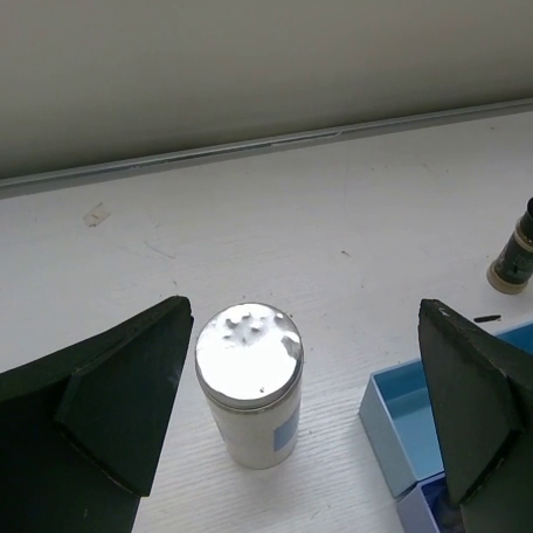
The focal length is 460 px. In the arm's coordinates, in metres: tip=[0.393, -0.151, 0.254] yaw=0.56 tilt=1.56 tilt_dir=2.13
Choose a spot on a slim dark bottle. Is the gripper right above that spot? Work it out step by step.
Slim dark bottle: at (531, 243)
Spot straight below the gripper: (283, 485)
Offset right in the image ≈ 0.205 m
Offset up in the image ≈ 0.181 m
Image right, in the arm's axes = (cos(yaw), sin(yaw)) = (cos(0.56), sin(0.56)) = (0.847, 0.531)
Image up, in the arm's axes = (-sin(yaw), cos(yaw)) = (-0.531, 0.847)
Move = offset right * image right + offset up * image up = 0.205 * (0.847, 0.531) + 0.181 * (-0.531, 0.847) = (0.078, 0.262) m
New position = tip + move = (0.393, -0.151) + (0.078, 0.262) = (0.471, 0.111) m
Distance to move = sqrt(0.078^2 + 0.262^2) = 0.273 m
Lined up (within 0.02 m)? 0.273 >= 0.02, so no
